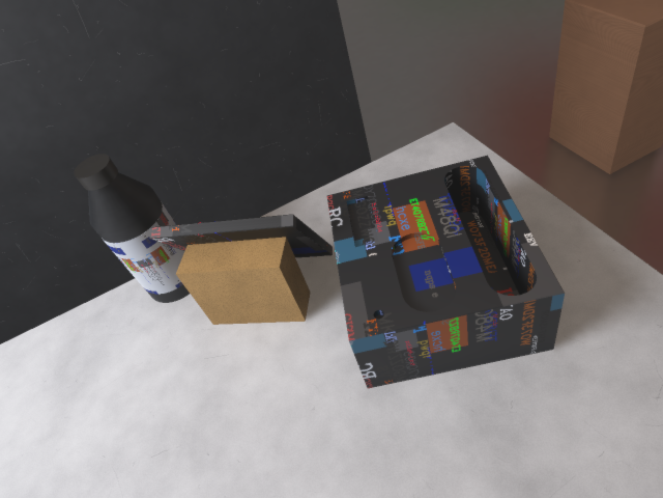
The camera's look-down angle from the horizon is 46 deg.
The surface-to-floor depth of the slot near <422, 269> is 0.2 inches.
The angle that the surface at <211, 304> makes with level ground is 90 deg.
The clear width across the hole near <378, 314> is 0.3 inches.
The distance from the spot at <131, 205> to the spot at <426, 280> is 9.7 inches.
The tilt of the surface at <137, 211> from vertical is 28 deg.
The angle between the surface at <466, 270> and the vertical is 90 deg.
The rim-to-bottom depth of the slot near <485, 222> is 2.1 inches.
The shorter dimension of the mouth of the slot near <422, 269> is 1.4 inches.
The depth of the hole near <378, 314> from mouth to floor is 0.2 inches.
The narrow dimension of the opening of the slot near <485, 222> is 1.2 inches.
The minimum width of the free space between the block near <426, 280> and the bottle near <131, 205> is 5.7 inches.
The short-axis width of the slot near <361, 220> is 0.7 inches.
